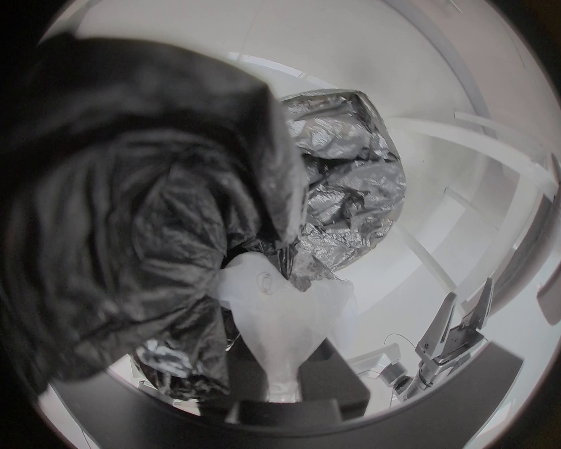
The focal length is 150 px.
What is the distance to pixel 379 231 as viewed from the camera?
197 millimetres

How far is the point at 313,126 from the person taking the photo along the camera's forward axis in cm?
11.4

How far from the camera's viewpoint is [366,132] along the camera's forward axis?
0.120m

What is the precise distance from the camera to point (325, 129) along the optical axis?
11.6 cm

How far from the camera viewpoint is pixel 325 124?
115mm
